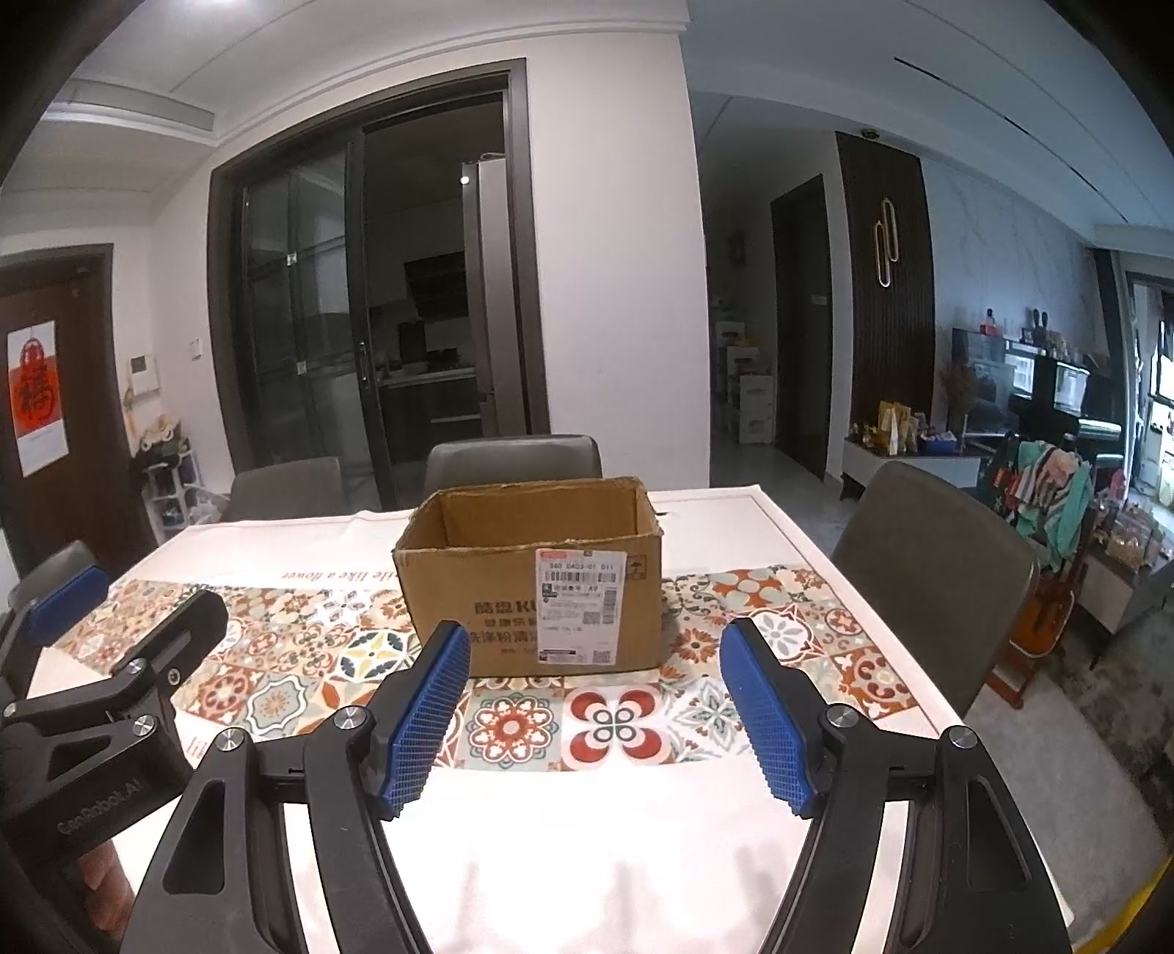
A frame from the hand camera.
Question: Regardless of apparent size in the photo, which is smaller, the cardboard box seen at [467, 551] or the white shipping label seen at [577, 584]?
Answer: The white shipping label.

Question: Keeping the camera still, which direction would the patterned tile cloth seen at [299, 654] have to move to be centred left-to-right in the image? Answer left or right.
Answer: Right.

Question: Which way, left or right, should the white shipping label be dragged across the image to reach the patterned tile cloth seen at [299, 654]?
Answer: Left.

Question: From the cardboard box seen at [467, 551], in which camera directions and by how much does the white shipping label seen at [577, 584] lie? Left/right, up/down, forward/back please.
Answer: Right by 3.5in / down by 1.1in / forward by 0.6in.

